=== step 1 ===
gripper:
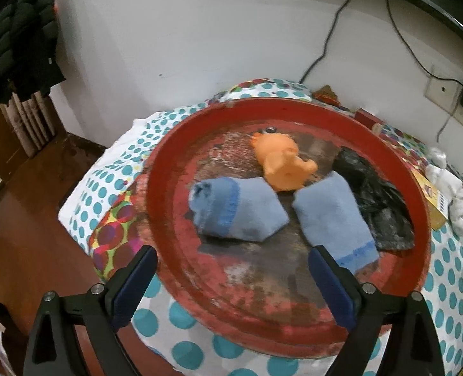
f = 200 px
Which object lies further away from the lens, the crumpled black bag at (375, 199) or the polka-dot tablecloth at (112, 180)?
The polka-dot tablecloth
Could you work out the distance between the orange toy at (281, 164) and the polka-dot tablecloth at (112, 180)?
Around 345 millimeters
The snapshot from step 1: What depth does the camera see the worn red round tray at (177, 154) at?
Around 232 millimeters
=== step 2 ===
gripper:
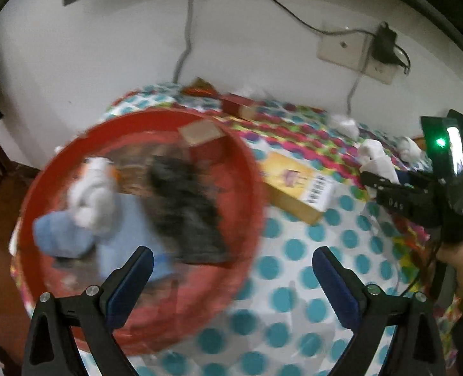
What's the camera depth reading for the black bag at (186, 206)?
Around 174 millimeters
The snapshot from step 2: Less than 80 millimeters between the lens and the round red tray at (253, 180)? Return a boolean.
False
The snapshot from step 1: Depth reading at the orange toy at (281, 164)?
Around 173 millimeters
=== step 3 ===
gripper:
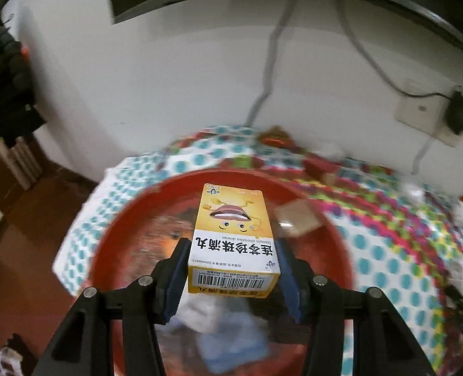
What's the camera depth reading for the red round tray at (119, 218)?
Around 253 millimeters
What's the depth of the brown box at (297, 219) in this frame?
Around 220 millimeters
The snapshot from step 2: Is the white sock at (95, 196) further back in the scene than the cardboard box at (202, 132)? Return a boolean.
False
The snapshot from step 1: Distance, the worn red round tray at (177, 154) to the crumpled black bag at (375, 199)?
Around 229 millimeters
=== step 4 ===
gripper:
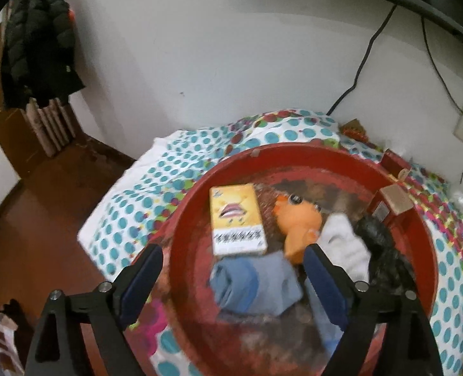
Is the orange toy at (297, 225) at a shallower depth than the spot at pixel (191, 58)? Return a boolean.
True
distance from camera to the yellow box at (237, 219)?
Around 201 millimeters
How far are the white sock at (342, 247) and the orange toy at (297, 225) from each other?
Around 59 millimeters
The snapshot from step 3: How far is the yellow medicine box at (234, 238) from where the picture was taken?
Around 114 millimeters
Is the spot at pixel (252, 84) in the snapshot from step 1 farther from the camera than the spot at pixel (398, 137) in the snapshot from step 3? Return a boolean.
True
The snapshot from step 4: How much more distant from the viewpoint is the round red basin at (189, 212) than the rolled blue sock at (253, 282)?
Around 75 millimeters
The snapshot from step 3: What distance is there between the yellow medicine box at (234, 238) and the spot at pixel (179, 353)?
Around 175 millimeters
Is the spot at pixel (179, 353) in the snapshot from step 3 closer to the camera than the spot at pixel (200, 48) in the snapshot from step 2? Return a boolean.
True
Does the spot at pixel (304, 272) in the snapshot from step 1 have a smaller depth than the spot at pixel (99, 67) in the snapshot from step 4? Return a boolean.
True
